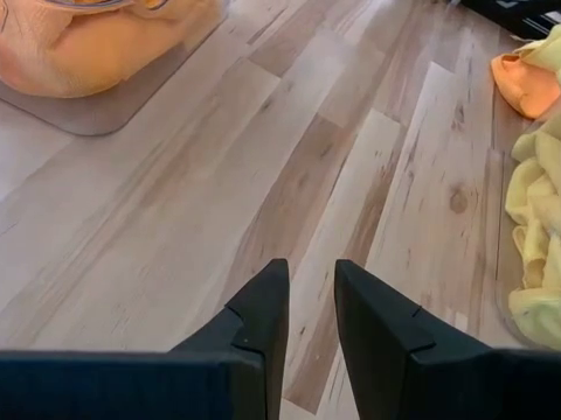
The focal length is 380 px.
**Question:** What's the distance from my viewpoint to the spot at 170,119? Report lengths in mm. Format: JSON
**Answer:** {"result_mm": 295}

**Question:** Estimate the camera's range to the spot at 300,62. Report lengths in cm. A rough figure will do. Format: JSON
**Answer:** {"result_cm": 38}

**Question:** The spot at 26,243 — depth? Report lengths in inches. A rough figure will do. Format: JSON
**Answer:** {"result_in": 9}

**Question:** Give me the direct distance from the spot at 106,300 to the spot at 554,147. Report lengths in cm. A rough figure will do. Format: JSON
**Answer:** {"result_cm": 38}

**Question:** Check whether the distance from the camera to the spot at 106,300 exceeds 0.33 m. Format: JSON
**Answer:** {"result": false}

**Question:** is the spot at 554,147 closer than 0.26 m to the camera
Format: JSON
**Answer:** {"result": false}

